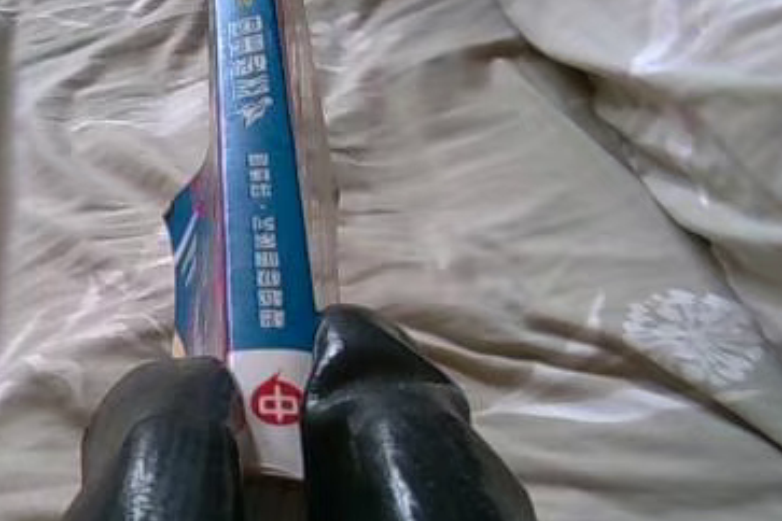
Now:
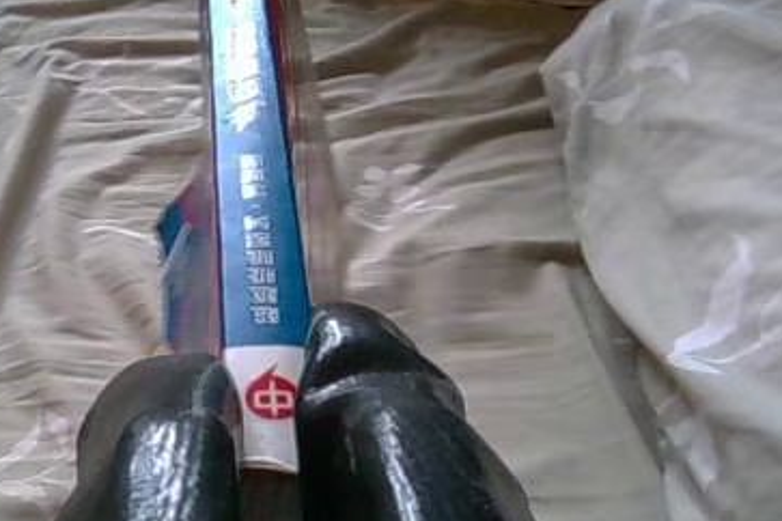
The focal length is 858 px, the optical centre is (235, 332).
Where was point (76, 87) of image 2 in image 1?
[15, 17]
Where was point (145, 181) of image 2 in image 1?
[112, 79]
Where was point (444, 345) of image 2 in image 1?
[425, 144]
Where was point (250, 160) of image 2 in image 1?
moved
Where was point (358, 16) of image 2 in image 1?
out of view
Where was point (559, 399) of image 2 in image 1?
[539, 154]
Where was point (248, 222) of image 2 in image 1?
moved
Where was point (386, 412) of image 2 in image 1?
on the gripper
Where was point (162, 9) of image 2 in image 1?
out of view
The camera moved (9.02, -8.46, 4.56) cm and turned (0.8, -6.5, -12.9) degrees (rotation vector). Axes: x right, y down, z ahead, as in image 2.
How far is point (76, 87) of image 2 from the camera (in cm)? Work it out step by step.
Same point in image 1: (15, 17)
Lens distortion: small
Corrected for the turn = (15, 17) rotated by (-0.8, 6.5, 12.9) degrees = (188, 6)
Disparity in x = 188 - 76 = 112 px
Pixels from centre = 188 - 235 = -47 px
Depth = (focal length * move right - pixels from centre * move ahead) / disparity = (858 * 9.02 - (-47) * 4.56) / 112 = (7739.16 - (-214.32)) / 112 = 7953.48 / 112 = 71.0 cm
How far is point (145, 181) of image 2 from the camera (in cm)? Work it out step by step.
Same point in image 1: (112, 79)
Lens distortion: small
Corrected for the turn = (112, 79) rotated by (-0.8, 6.5, 12.9) degrees = (267, 83)
Disparity in x = 267 - 145 = 122 px
Pixels from centre = 267 - 235 = 32 px
Depth = (focal length * move right - pixels from centre * move ahead) / disparity = (858 * 9.02 - 32 * 4.56) / 122 = (7739.16 - 145.92) / 122 = 7593.24 / 122 = 62.2 cm
